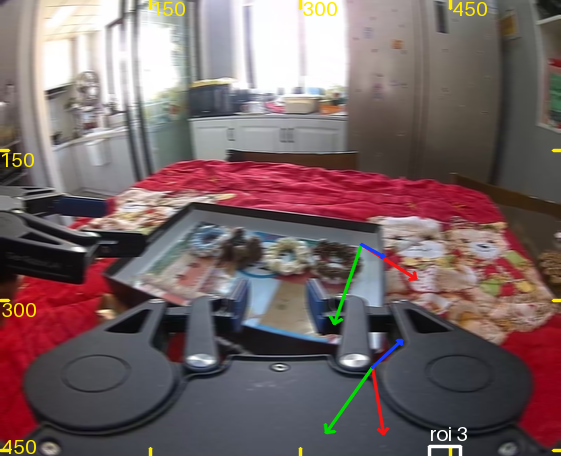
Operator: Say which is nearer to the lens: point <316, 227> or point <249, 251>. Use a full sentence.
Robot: Depth-wise, of point <316, 227> and point <249, 251>, the nearer is point <249, 251>.
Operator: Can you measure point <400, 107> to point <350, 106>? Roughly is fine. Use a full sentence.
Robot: Point <350, 106> lies at a distance from point <400, 107> of about 28 cm.
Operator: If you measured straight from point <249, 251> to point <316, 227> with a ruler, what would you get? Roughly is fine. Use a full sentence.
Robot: The actual distance between point <249, 251> and point <316, 227> is close to 11 cm.
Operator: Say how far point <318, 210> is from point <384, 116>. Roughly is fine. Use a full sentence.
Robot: The real-world distance between point <318, 210> and point <384, 116> is approximately 108 cm.
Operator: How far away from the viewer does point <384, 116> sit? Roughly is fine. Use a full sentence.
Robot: The camera sees point <384, 116> at a depth of 126 cm.
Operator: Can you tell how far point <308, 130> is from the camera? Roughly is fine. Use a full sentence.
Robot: Along the camera's viewing axis, point <308, 130> is 180 cm out.
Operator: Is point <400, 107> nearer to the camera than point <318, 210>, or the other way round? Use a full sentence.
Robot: The nearer to the camera, of point <318, 210> and point <400, 107>, is point <318, 210>.
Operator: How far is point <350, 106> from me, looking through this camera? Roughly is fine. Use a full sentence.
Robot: The camera sees point <350, 106> at a depth of 130 cm.
